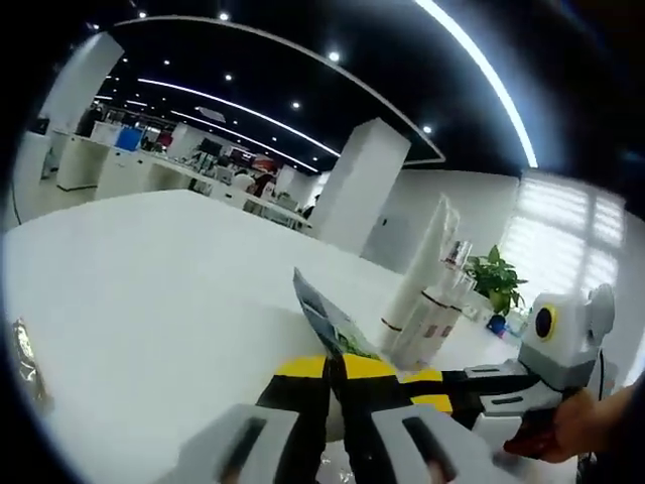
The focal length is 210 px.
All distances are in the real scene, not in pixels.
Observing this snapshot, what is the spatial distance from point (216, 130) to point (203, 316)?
6458mm

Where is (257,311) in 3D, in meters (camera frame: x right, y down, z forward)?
(-0.068, 0.051, 0.184)

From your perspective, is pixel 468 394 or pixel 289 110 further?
pixel 289 110

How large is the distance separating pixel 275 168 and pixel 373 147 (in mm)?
3196

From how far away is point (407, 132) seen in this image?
277.3 centimetres

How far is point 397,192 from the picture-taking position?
3.764 meters

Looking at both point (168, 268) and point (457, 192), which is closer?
point (168, 268)

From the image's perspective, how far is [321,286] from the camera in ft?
1.129

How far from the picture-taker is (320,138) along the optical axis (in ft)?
13.954

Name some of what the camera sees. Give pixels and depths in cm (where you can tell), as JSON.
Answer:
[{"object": "small foil scrap", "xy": [22, 353]}, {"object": "sachet", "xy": [320, 312]}, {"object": "white table", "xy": [152, 292], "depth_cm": 11.9}, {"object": "potted plant", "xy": [494, 286], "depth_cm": 77.2}]

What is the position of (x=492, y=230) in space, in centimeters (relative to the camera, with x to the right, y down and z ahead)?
(197.8, -31.5, 207.7)

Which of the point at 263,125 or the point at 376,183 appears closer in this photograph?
the point at 376,183

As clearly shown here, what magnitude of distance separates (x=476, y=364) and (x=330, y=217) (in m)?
2.626

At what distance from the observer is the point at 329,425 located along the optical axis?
9.3 cm

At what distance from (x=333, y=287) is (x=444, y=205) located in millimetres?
228

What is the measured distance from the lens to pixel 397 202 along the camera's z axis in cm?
367.9

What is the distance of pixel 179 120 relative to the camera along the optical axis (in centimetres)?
401.0

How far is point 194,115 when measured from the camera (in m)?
3.973
